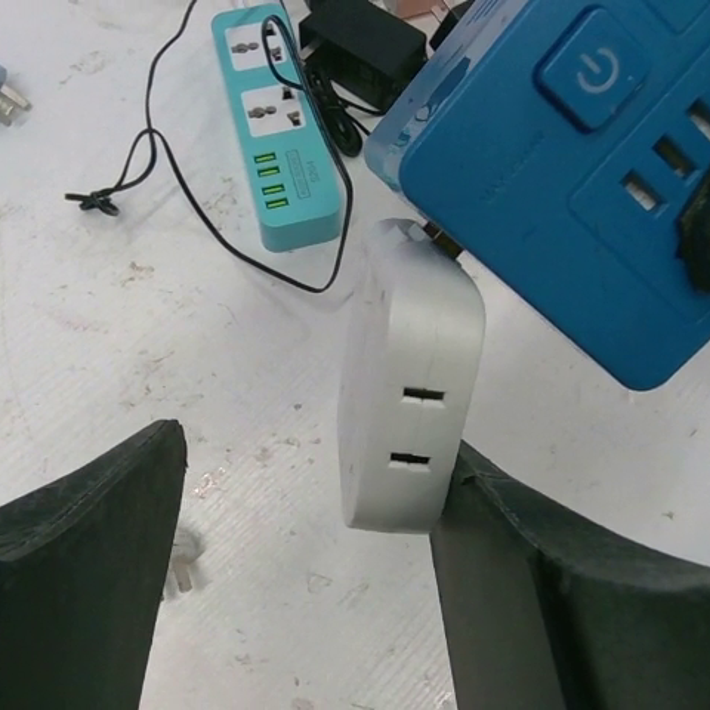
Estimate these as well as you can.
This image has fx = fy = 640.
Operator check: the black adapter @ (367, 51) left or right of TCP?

right

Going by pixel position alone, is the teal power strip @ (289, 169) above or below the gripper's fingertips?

above

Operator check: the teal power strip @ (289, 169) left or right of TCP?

left

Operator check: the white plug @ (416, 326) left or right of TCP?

right

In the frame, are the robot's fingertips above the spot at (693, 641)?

yes

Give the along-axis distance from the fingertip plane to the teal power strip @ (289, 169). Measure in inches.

9.5 in

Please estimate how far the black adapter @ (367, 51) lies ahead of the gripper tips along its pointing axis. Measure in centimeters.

31.5 cm

